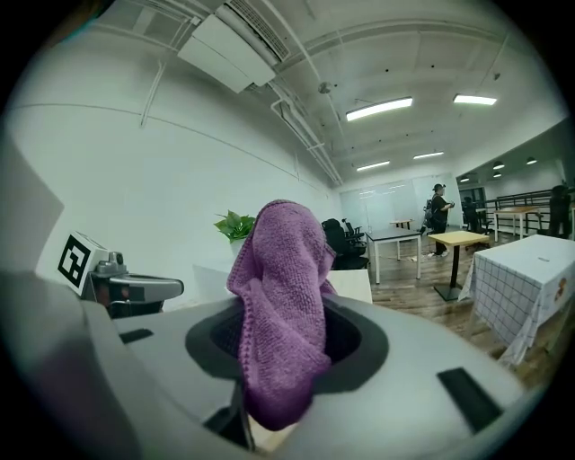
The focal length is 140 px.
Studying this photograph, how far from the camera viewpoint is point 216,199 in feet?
3.733

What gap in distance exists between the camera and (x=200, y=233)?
0.976m

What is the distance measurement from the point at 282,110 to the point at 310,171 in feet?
6.862

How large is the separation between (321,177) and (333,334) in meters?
4.961

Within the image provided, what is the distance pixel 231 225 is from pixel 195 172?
0.870 meters

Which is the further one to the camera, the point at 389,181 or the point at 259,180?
the point at 389,181

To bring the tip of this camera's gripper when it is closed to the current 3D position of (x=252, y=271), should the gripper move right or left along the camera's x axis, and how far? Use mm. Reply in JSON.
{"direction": "left", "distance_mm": 20}

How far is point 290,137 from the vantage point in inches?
109.88

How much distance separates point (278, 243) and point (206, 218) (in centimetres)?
116.4

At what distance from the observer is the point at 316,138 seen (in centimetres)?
233.4

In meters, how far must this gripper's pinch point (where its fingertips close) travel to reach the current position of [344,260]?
2.240

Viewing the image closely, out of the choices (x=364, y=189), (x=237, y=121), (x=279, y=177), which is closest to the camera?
(x=237, y=121)

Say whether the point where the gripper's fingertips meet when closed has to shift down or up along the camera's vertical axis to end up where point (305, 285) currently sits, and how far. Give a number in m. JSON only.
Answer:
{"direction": "up", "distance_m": 0.024}

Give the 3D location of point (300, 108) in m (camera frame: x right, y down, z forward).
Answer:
(0.240, -2.060, 1.871)

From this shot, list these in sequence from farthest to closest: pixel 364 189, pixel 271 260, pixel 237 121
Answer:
pixel 364 189
pixel 237 121
pixel 271 260

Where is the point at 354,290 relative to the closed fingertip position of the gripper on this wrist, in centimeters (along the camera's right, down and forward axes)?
(36.3, 27.4, 52.5)

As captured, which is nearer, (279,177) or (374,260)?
(279,177)

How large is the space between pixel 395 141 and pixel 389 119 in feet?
4.635

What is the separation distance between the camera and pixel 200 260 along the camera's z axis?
0.942m

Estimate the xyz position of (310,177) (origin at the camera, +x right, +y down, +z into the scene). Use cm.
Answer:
(64.4, -137.4, 349.9)

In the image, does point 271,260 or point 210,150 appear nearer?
point 271,260

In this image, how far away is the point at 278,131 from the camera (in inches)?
91.34

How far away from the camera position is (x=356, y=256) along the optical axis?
220.8 cm

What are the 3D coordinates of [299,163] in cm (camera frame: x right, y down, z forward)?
(30.6, -150.7, 298.9)

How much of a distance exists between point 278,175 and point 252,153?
0.620 m

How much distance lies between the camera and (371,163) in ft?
15.077

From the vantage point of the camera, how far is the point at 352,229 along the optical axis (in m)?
5.132
